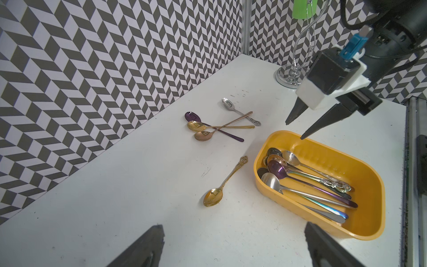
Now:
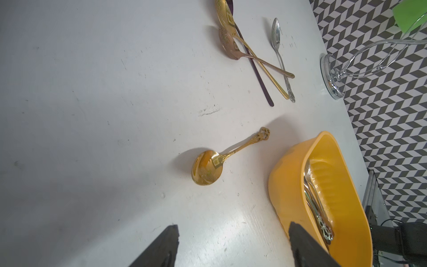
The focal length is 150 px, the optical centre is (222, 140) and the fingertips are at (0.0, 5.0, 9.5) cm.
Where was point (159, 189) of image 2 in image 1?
[196, 218]
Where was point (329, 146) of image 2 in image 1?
[288, 136]
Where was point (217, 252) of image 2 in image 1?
[237, 236]
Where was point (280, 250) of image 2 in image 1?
[289, 222]
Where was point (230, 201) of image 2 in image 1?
[235, 207]
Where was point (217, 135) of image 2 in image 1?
[215, 179]
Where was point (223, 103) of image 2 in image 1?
[212, 163]
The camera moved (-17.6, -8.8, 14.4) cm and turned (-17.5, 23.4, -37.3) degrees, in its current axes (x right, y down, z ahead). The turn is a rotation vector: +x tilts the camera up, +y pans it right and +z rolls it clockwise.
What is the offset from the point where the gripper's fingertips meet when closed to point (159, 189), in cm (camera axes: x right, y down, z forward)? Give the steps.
In image 1: (196, 218)
Lens distortion: small, but non-square pixels can throw off triangulation
Depth by eye ≈ 15.0 cm
Right of the camera ≈ -6.4 cm
Down from the camera ≈ 4.6 cm
From the fingertips = (right, down, depth) − fingertips = (-6.4, 4.6, 15.0) − (0.0, 5.0, 9.5) = (-6.4, -0.4, 5.5) cm
Would the fingertips close on that exact spot? no
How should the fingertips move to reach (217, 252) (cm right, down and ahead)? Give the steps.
In image 1: (237, 236)
Lens distortion: small
Corrected for the turn = (237, 236) rotated by (17.5, -23.4, 37.3) degrees = (133, 160)
Disparity in y = 160 − 252 = -92 px
Pixels from centre = 160 − 140 = 20 px
Depth = (focal length × move down − pixels from centre × move ahead) / disparity = (150 × (-8.8) − 20 × 14.4) / (-92) = (-1320 − 288) / (-92) = -1608 / (-92) = 17.5 cm
Right of the camera ≈ -0.7 cm
Down from the camera ≈ 12.3 cm
From the fingertips = (right, down, depth) − fingertips = (-0.7, 12.3, 17.5) − (0.0, 5.0, 9.5) = (-0.7, 7.3, 8.0) cm
Would the fingertips close on that exact spot? no
